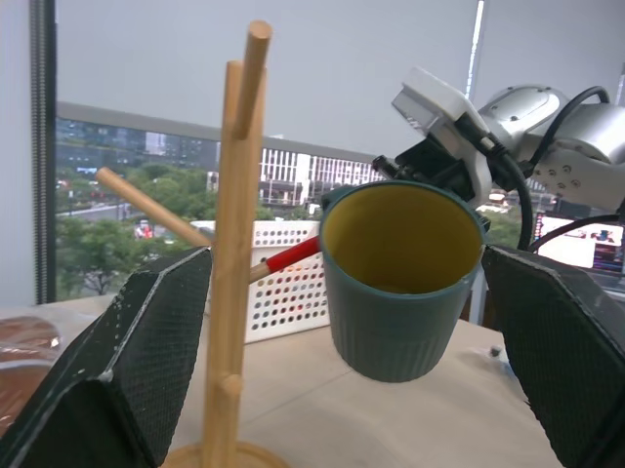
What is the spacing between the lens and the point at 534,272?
0.077 m

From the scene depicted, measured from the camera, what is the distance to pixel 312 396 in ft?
1.330

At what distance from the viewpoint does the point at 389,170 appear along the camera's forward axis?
0.888 feet

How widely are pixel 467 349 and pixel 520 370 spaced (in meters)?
0.521

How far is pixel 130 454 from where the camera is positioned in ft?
0.205

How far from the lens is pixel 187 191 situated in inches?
32.60

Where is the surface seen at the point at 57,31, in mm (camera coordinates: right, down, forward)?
(-431, -346, 643)

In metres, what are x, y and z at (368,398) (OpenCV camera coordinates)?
(0.060, 0.174, 0.410)

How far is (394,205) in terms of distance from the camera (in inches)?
7.74

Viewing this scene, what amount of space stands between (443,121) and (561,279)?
168 mm

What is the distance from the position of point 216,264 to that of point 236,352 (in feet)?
0.178

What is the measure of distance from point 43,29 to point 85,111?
0.135 metres

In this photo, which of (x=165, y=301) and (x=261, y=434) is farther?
(x=261, y=434)

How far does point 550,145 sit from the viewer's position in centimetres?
26.8

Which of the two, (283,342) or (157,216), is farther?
(283,342)

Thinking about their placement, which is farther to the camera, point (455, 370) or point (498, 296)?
point (455, 370)

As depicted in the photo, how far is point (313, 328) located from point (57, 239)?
50.9cm

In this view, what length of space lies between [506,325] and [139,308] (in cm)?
7.6

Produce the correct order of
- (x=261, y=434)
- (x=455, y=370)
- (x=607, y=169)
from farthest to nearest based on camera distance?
(x=455, y=370) > (x=261, y=434) > (x=607, y=169)

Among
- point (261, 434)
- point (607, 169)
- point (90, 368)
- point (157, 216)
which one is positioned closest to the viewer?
point (90, 368)

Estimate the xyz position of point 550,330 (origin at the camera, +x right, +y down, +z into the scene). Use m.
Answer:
(0.043, 0.017, 0.069)

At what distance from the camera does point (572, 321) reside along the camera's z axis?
6.4cm

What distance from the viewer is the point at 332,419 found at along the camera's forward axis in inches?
14.51
